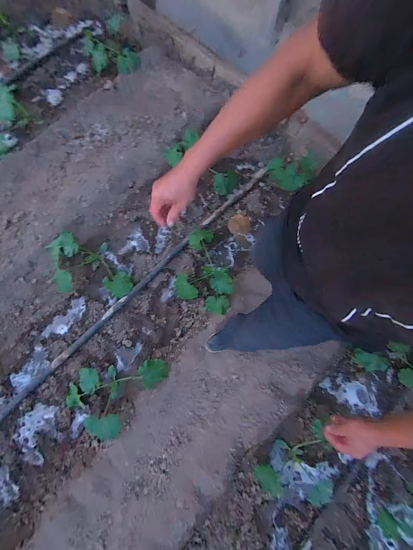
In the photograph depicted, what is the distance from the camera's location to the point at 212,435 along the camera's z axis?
1.152 metres

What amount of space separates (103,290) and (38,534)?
3.786 feet

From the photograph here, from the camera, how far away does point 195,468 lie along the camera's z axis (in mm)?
1115

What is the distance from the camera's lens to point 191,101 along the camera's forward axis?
1.559 meters

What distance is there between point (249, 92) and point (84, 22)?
2464 mm

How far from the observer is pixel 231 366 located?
4.022 ft

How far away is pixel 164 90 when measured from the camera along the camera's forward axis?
157.6 cm

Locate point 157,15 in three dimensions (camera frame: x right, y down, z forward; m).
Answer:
(-0.407, -2.165, 1.903)

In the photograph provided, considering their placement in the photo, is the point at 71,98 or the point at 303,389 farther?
the point at 71,98

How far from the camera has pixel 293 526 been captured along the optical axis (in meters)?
1.145

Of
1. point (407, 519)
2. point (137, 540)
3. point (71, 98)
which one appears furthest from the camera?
point (71, 98)

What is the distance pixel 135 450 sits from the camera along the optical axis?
3.697 ft

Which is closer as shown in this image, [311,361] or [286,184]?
[311,361]

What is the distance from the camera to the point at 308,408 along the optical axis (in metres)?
1.249

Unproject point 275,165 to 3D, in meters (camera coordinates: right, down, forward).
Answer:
(0.448, -0.710, 1.484)

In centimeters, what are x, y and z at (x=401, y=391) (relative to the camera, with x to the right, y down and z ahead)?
(105.9, 63.5, 124.0)

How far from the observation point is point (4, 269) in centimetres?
125.0

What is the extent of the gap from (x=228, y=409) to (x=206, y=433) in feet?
0.522

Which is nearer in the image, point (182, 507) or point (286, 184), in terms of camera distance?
point (182, 507)

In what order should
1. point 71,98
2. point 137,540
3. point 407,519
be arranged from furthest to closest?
point 71,98
point 407,519
point 137,540

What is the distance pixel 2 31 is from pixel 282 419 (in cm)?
311.9

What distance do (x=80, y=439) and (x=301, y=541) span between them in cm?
120.3

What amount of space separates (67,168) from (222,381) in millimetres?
1587
